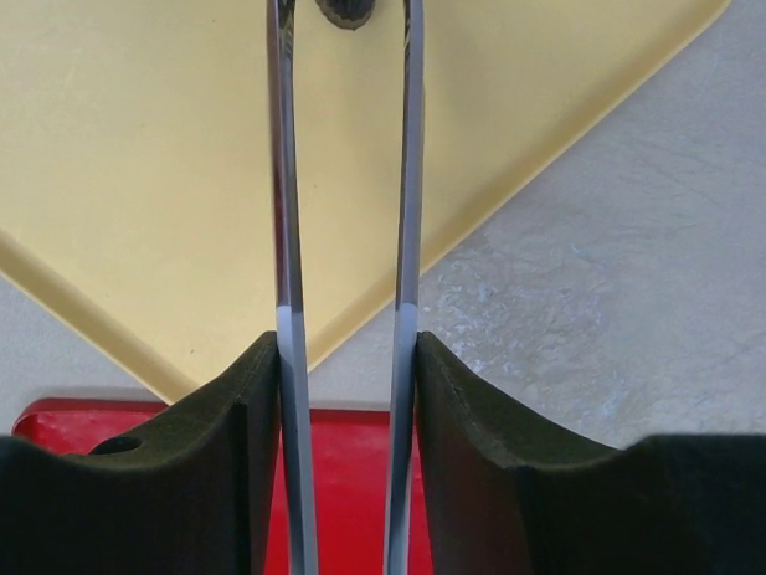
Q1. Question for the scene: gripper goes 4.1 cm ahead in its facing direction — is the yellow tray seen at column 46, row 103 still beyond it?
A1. yes

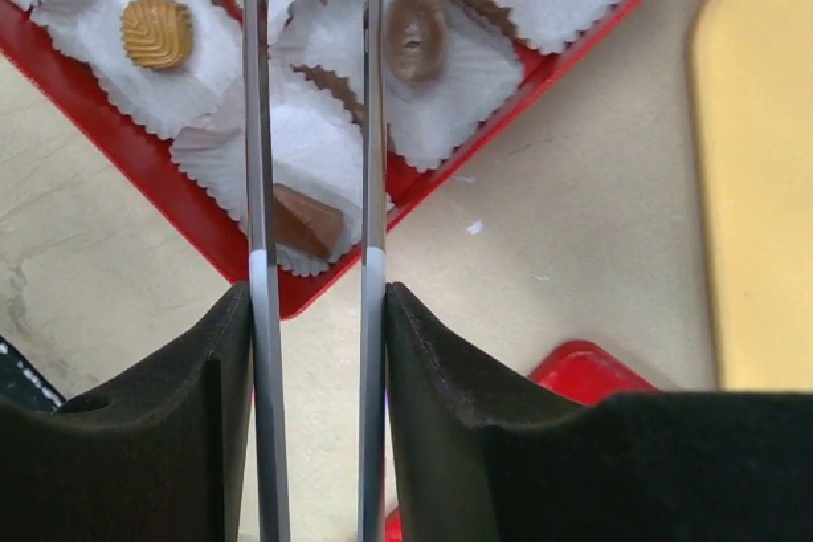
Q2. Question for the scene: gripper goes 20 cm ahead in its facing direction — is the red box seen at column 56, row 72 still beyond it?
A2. no

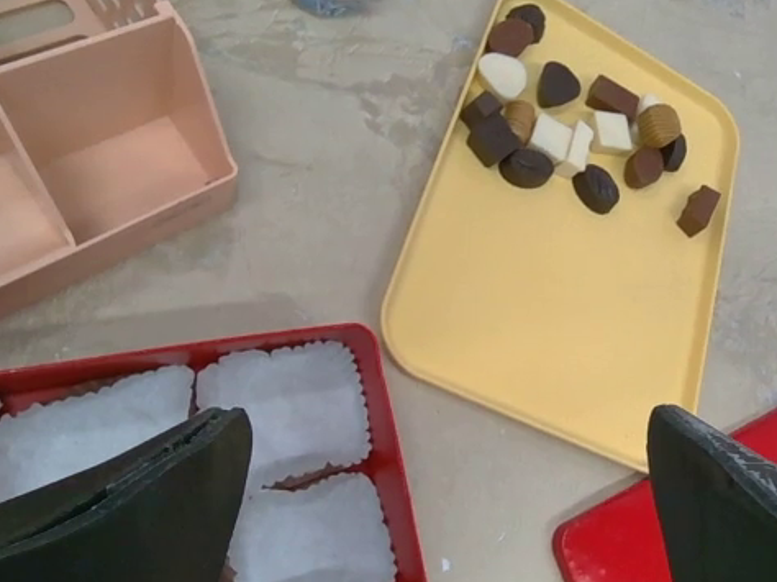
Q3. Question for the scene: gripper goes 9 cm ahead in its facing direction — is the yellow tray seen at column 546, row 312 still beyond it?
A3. yes

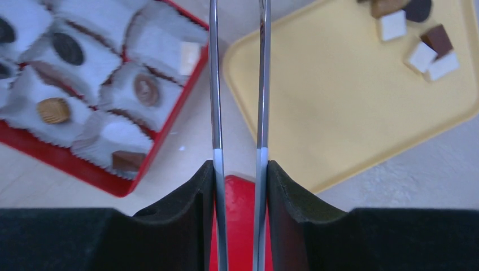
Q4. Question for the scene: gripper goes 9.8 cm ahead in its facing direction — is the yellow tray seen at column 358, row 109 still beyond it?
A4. yes

